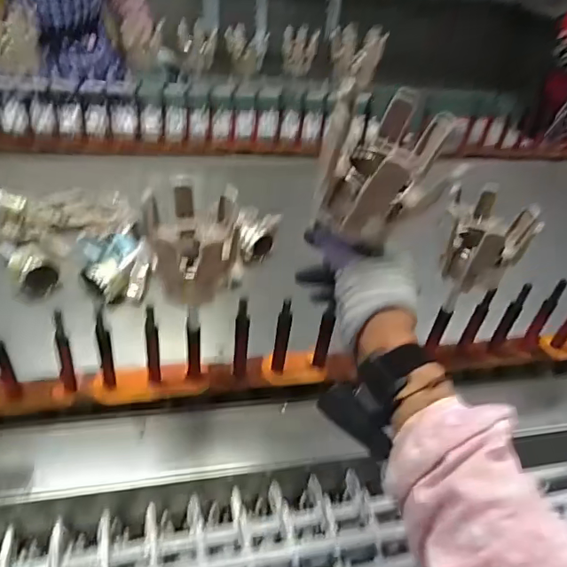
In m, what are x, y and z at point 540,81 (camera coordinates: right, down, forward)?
(0.924, -0.726, 1.828)

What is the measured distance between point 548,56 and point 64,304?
1.815 m

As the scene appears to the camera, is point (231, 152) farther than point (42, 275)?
Yes

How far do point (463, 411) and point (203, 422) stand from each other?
41.6 centimetres

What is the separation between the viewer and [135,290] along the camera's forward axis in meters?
0.764

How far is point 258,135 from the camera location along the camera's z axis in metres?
1.152

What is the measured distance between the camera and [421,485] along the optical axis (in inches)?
13.62

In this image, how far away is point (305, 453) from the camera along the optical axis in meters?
0.759

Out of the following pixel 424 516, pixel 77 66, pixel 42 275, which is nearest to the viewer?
pixel 424 516

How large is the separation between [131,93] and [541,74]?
4.947ft

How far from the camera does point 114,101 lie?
103.8cm

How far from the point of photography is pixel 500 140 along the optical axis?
1242 millimetres

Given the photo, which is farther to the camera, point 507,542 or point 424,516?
point 424,516

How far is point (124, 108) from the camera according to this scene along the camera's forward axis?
3.443 feet

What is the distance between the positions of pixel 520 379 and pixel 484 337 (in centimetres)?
12.3

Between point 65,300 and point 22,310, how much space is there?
58 mm

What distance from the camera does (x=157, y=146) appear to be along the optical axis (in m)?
1.107

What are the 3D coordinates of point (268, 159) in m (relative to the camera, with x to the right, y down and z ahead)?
(-0.035, -0.288, 1.177)

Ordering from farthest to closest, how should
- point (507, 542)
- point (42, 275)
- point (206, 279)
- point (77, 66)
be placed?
1. point (77, 66)
2. point (42, 275)
3. point (206, 279)
4. point (507, 542)

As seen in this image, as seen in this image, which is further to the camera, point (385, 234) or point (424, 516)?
point (385, 234)

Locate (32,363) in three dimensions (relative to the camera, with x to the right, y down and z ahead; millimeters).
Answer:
(-354, 113, 717)

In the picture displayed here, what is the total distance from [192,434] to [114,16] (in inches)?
48.86

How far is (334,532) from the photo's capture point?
54.8cm
